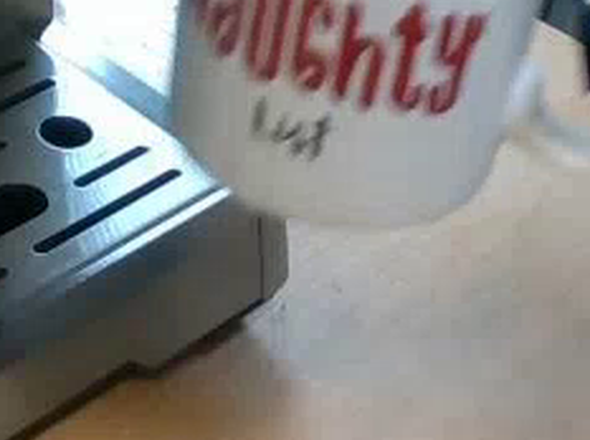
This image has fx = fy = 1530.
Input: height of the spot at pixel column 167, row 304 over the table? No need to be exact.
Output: around 4cm
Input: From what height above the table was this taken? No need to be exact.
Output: around 38cm
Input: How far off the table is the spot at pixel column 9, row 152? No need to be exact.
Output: around 6cm
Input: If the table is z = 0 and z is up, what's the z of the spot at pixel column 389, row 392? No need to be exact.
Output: around 0cm
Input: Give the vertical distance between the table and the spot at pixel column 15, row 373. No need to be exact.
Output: around 5cm
